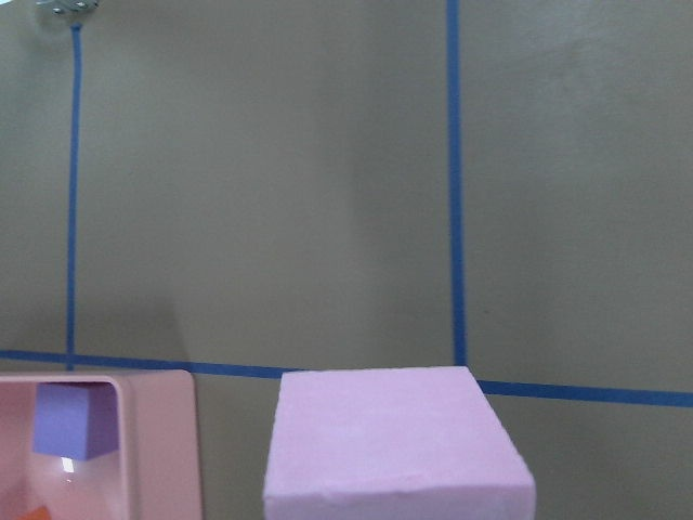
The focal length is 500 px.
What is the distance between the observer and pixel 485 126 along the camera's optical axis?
39.8cm

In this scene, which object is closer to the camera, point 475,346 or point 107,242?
point 475,346

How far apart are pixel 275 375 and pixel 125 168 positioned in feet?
0.863

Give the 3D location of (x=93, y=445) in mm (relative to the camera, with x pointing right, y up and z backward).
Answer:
(-224, -166, -441)

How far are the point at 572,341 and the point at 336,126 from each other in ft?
0.850

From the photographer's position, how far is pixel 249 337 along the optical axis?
0.450 meters

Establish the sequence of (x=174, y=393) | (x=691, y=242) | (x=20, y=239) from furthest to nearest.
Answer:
(x=20, y=239)
(x=174, y=393)
(x=691, y=242)

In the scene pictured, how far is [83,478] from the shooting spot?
0.491m

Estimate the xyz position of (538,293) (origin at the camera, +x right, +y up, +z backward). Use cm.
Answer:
(14.4, -2.6, -37.5)

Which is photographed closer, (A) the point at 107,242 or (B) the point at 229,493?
(B) the point at 229,493

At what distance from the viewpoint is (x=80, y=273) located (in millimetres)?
517

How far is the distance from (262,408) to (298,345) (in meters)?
0.066

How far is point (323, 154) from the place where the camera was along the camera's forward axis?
0.440 m

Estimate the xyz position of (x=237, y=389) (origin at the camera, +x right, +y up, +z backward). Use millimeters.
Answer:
(-98, -118, -450)

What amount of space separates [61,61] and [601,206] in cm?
56.3

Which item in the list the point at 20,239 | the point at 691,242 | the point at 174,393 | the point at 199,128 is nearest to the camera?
the point at 691,242

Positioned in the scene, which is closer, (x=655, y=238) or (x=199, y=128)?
(x=655, y=238)

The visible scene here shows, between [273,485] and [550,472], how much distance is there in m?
0.321

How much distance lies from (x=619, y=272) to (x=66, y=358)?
1.702 ft

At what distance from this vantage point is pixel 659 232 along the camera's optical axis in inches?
13.88

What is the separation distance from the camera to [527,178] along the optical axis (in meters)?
0.384

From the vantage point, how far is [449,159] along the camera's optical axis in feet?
1.326

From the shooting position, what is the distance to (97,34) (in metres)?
0.534
